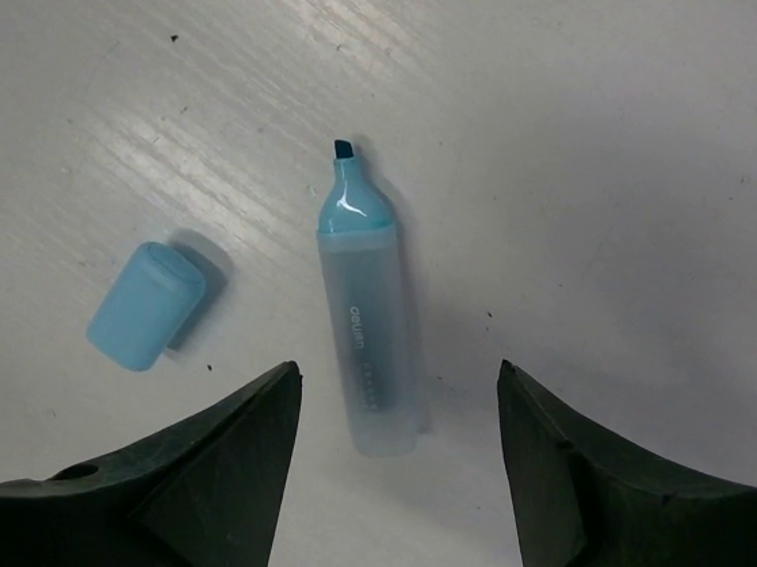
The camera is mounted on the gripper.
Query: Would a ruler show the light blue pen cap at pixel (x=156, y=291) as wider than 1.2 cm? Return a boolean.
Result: true
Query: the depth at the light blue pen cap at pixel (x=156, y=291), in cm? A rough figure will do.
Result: 16
